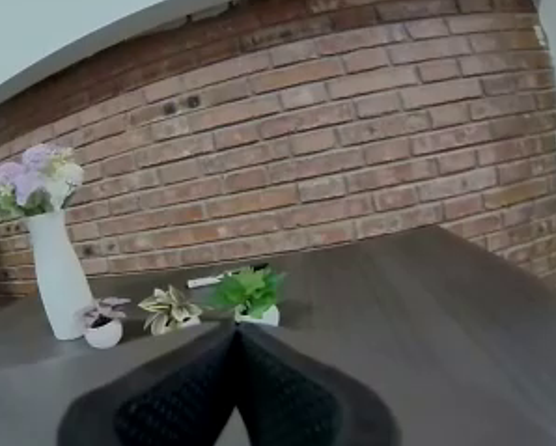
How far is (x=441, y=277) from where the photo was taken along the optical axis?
0.442 m

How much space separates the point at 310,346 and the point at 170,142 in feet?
1.954

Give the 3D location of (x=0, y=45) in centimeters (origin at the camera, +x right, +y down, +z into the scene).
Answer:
(-84.9, -53.1, 51.3)

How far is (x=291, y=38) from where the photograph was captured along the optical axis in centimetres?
61.7

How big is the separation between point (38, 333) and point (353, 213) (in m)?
0.754

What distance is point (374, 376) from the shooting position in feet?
0.922

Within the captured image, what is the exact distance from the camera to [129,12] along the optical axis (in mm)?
492

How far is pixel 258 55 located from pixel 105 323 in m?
0.674

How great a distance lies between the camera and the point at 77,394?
28.3 centimetres

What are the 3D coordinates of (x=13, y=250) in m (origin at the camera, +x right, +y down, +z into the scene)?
(-0.992, 0.141, 0.807)

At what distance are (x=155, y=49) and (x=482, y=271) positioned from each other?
2.924 feet

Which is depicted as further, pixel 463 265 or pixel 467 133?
pixel 467 133

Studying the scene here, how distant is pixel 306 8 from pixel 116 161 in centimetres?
67.1

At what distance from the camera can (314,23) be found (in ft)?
1.985

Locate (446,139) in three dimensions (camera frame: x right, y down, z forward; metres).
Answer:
(0.427, -0.197, 0.646)

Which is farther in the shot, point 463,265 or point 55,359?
point 463,265

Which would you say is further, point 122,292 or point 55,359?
point 122,292

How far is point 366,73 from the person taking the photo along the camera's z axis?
626 mm

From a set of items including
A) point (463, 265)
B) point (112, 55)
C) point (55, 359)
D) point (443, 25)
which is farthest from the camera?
point (112, 55)

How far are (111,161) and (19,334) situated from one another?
0.510 metres

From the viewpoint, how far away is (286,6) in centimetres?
59.8

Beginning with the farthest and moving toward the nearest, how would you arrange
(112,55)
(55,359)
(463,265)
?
(112,55) → (463,265) → (55,359)

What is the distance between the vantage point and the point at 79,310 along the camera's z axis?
1.405 ft
